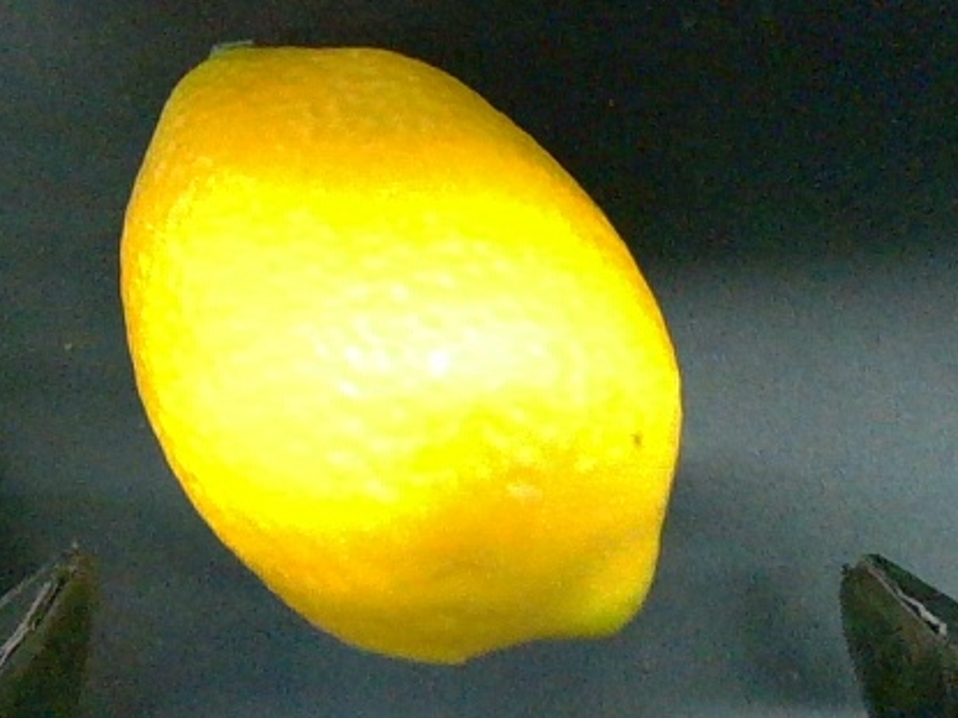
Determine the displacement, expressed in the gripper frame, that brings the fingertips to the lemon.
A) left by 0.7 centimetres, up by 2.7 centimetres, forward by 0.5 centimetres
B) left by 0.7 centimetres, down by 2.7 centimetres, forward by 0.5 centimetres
A
